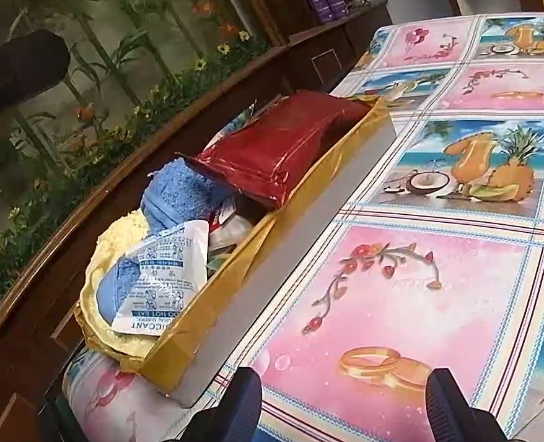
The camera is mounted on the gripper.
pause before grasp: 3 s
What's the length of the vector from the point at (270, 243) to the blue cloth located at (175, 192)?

About 3.5 in

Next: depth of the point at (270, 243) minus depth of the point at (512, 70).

About -4.4 in

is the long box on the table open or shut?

open

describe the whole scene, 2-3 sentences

A tabletop covered in a printed cloth with pink panels, rings and tropical fruit fills the right side of the view. A long gold-edged box of assorted items sits along the table's left side, next to dark wood and a panel with plants and yellow flowers. Dark gripper tips show at the bottom.

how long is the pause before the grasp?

3 s

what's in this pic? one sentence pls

A long open box holding cloths, a white desiccant packet and a shiny red pouch sits on a table with a colorful printed cover, with gripper fingers showing at the bottom edge.

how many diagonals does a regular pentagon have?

A regular pentagon has five diagonals.

